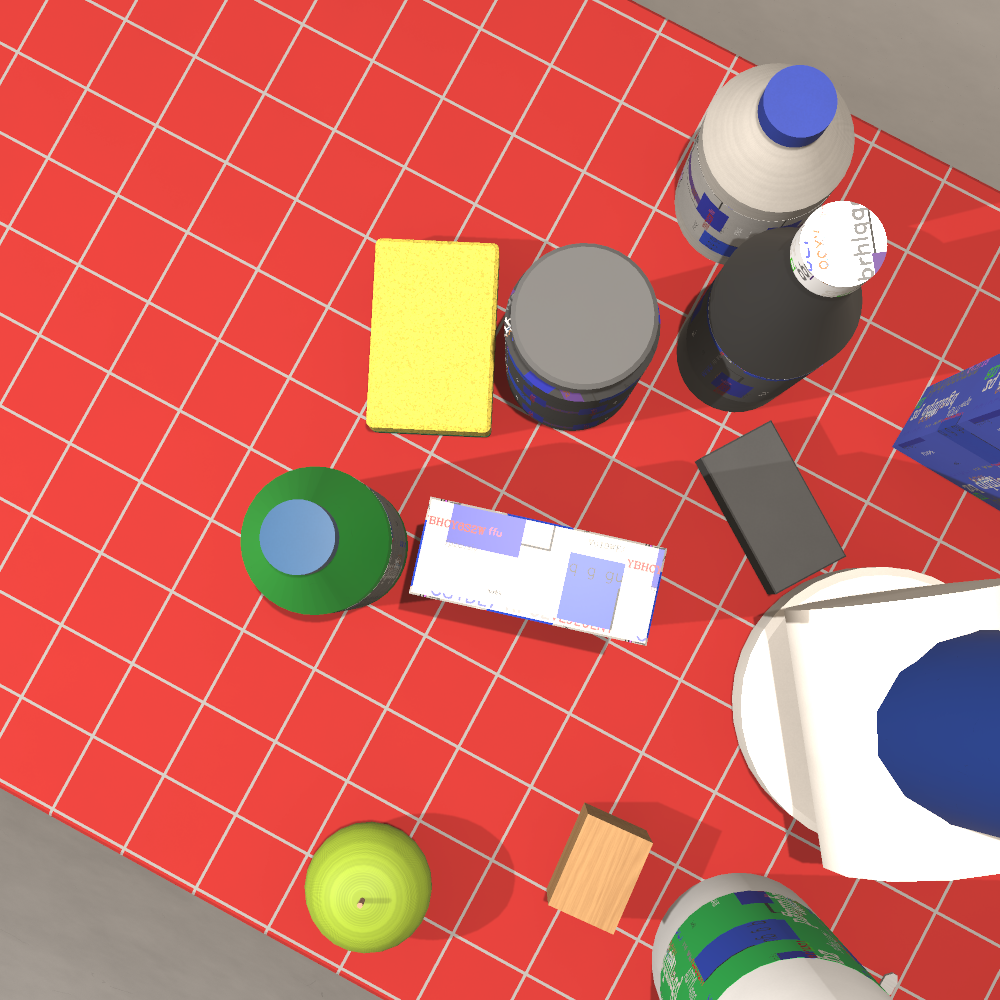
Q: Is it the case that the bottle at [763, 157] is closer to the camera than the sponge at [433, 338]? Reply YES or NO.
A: YES.
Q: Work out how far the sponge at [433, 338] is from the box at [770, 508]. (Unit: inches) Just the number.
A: 7.3
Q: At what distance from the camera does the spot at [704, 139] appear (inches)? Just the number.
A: 23.7
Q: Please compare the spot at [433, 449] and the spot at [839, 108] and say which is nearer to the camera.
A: spot at [839, 108]
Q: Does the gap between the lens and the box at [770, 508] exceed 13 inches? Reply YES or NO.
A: YES.
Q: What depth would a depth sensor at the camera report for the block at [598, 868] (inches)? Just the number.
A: 25.8
